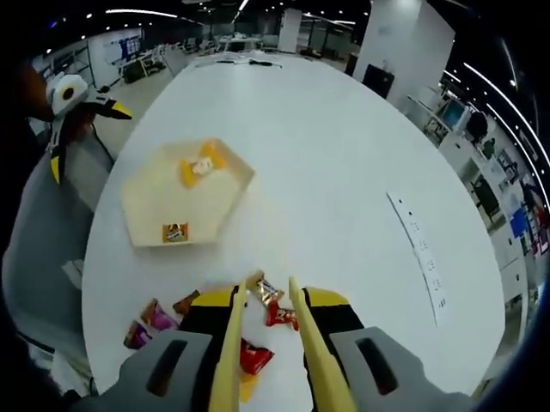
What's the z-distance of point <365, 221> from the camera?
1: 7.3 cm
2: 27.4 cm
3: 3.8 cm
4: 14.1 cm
2
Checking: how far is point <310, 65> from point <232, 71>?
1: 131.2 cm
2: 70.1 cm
2
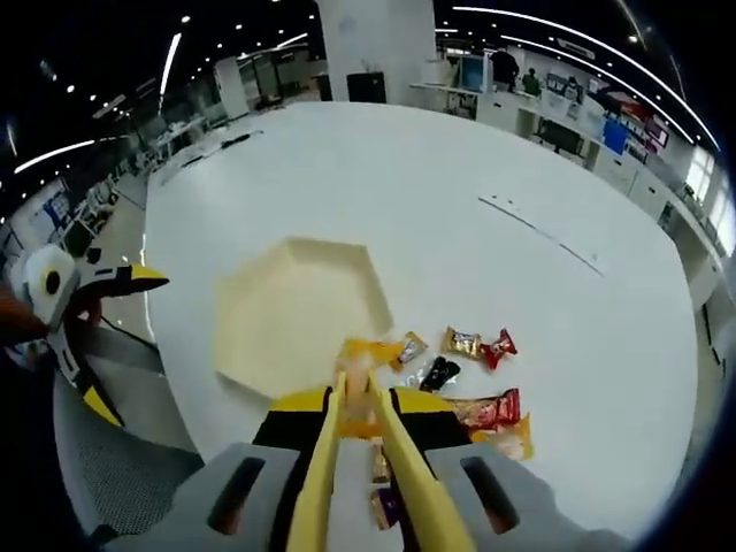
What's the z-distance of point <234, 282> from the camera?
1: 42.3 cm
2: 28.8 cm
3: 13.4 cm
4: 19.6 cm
2
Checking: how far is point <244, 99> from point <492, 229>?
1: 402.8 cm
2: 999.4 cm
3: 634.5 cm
3
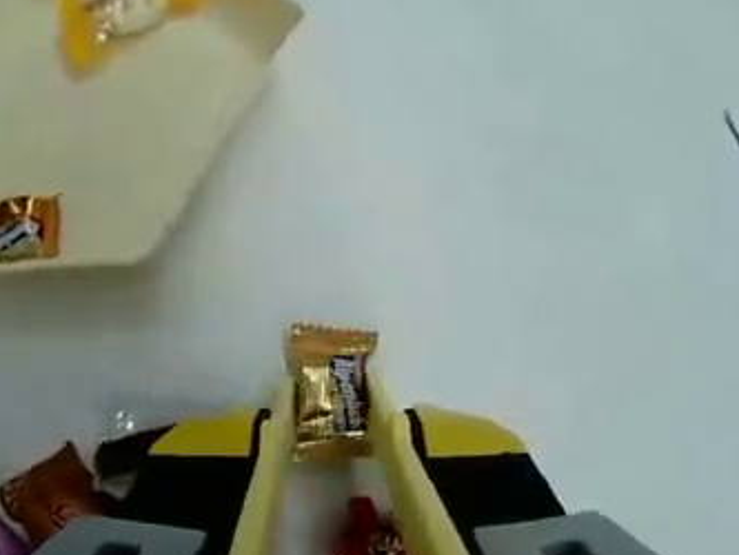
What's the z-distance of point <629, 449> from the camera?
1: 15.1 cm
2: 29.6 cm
1
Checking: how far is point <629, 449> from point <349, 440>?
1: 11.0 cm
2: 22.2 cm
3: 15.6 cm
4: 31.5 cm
1
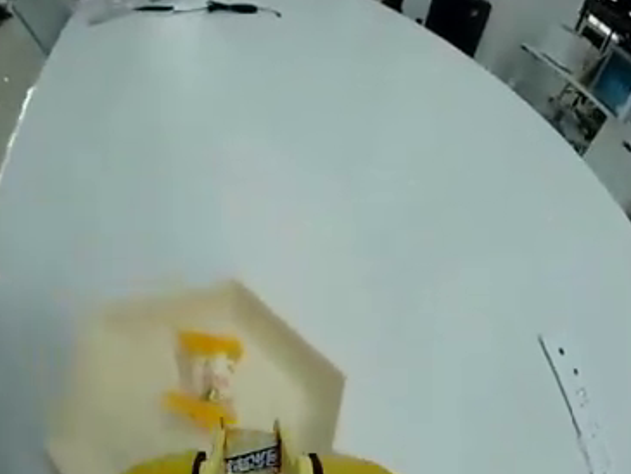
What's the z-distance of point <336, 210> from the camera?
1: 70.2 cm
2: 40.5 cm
2
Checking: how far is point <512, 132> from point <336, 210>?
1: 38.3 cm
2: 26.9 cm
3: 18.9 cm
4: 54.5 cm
4
